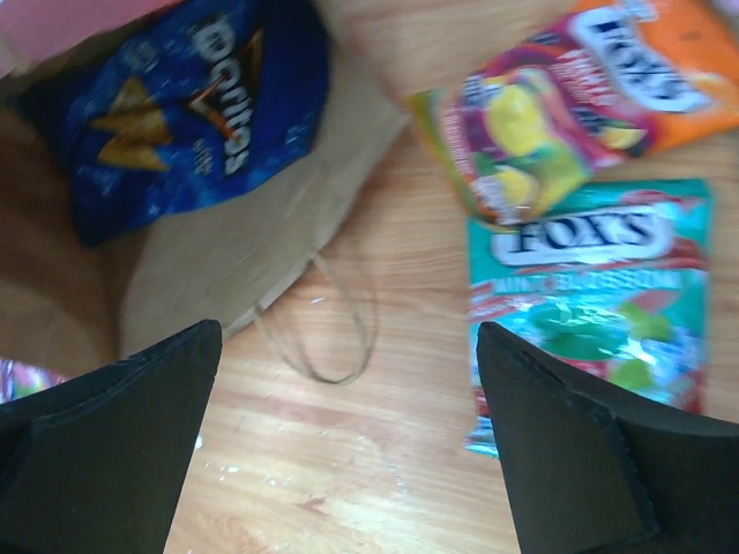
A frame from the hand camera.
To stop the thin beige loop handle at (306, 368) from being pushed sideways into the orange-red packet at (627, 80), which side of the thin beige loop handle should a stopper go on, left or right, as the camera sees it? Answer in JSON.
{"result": "right"}
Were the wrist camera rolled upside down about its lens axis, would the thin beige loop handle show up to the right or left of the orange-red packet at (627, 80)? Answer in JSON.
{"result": "right"}
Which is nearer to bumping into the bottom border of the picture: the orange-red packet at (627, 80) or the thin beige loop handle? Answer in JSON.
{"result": "the thin beige loop handle"}
